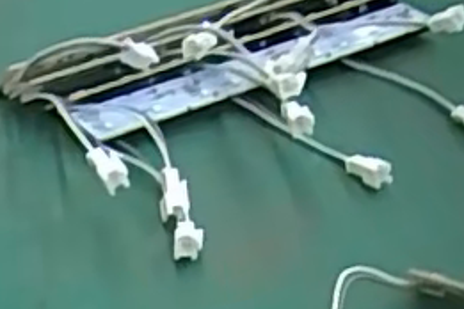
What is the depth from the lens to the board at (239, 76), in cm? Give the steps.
Opposite edges: (79, 126), (420, 12)
Actual size parallel to the image plane ≈ 16.2 cm
Size in the image = √((420 - 79)² + (126 - 12)²) = 360 px
Focal length ≈ 1040 px
Depth = focal length · actual size / size in the image = 1040 · 16.2 / 360 = 46.8 cm
